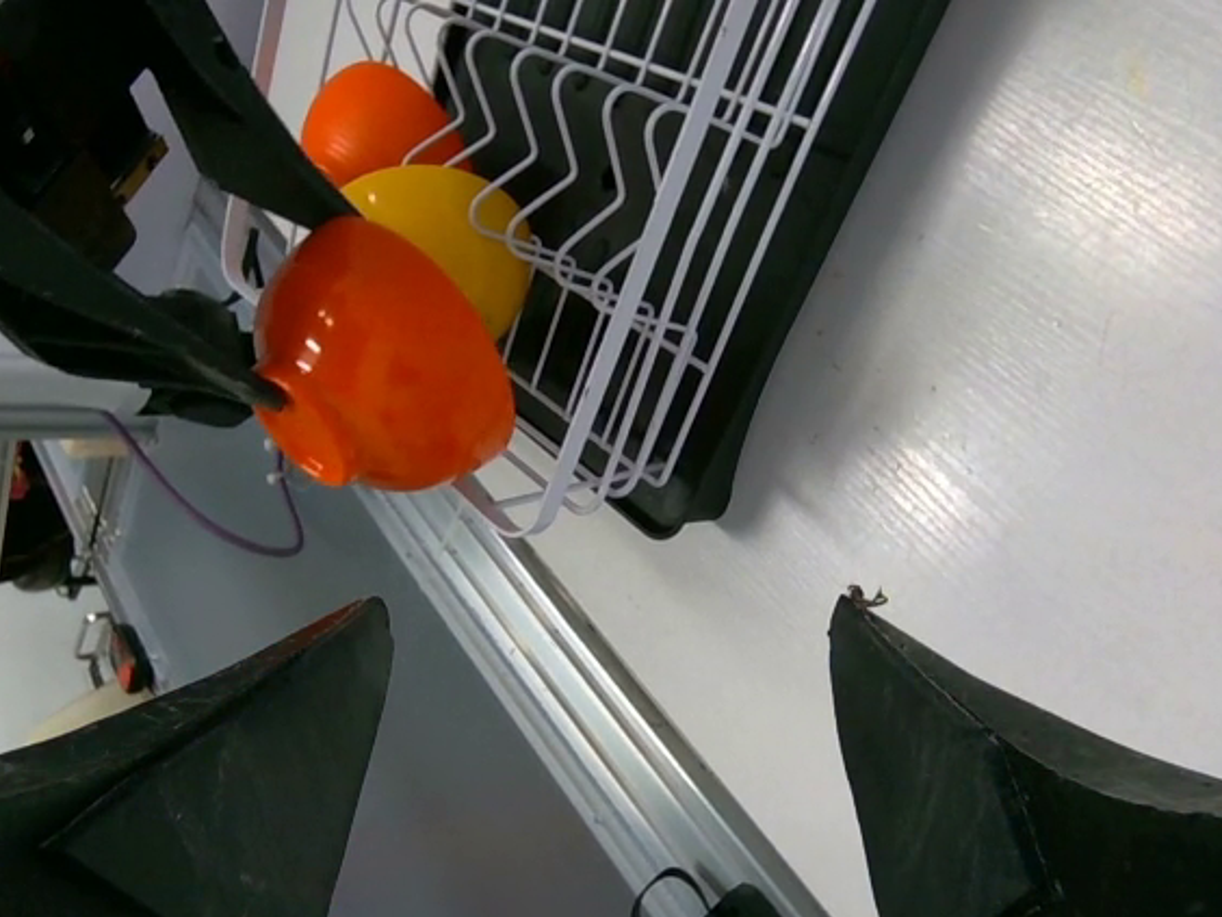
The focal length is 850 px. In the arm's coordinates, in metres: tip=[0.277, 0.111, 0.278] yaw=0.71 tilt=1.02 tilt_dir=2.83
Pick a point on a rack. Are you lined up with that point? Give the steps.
Rack: at (646, 128)
Where the gripper would land if lowered vertically: (1047, 529)
Error right in the image ≈ -0.162 m
Error up in the image ≈ 0.183 m
Image right, in the arm's axes = (cos(yaw), sin(yaw)) = (cos(0.71), sin(0.71)) = (0.758, 0.652)
Image up, in the arm's axes = (-sin(yaw), cos(yaw)) = (-0.652, 0.758)
Move = error right × image right + error up × image up = -0.162 × (0.758, 0.652) + 0.183 × (-0.652, 0.758) = (-0.242, 0.033) m
Goal = tip + move = (0.277, 0.111) + (-0.242, 0.033) = (0.035, 0.144) m
Length of the move = √((-0.242)² + 0.033²) = 0.244 m
Lined up (within 0.02 m)? 0.244 ≥ 0.02, so no
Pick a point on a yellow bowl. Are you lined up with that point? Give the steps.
Yellow bowl: at (419, 204)
Where the gripper would land if lowered vertically: (1047, 529)
Error right in the image ≈ -0.235 m
Error up in the image ≈ 0.145 m
Image right, in the arm's axes = (cos(yaw), sin(yaw)) = (cos(0.71), sin(0.71)) = (0.758, 0.652)
Image up, in the arm's axes = (-sin(yaw), cos(yaw)) = (-0.652, 0.758)
Move = error right × image right + error up × image up = -0.235 × (0.758, 0.652) + 0.145 × (-0.652, 0.758) = (-0.273, -0.043) m
Goal = tip + move = (0.277, 0.111) + (-0.273, -0.043) = (0.004, 0.068) m
Length of the move = √((-0.273)² + (-0.043)²) = 0.276 m
Lined up (within 0.02 m)? 0.276 ≥ 0.02, so no
